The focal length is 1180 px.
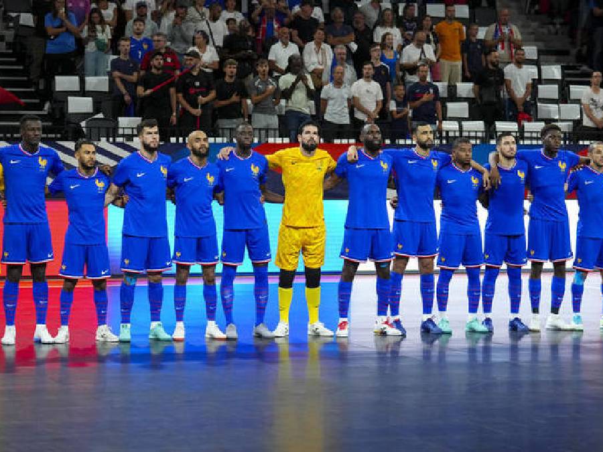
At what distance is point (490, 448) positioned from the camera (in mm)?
7989

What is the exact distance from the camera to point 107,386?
400 inches

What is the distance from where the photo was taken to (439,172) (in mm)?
13667

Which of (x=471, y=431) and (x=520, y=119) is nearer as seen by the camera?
(x=471, y=431)

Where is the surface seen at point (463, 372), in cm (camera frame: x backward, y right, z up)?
(-1096, 151, -136)

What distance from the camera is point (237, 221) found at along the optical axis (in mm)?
13276

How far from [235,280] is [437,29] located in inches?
295

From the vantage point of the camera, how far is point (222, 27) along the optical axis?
73.7 feet

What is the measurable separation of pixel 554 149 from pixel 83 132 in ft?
28.6

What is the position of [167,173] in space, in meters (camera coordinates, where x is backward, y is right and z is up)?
(-13.11, -1.48, 0.59)

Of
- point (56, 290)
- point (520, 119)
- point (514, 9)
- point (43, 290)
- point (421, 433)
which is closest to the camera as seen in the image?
point (421, 433)

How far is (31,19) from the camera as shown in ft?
74.9

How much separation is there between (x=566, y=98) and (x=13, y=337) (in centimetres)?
1504

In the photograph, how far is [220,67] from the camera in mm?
21832

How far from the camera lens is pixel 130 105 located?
2052 cm

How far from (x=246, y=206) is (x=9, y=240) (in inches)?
103

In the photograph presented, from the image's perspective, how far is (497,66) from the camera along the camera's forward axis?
23.4 m

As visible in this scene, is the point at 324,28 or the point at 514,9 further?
the point at 514,9

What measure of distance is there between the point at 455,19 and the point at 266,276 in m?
13.6

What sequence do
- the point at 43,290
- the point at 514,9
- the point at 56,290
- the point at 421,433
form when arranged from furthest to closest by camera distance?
the point at 514,9, the point at 56,290, the point at 43,290, the point at 421,433

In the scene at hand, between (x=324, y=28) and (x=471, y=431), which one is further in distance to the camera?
(x=324, y=28)

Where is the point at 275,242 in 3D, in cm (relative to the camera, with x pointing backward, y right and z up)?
(-2083, -47, -30)

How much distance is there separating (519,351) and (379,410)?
353 centimetres
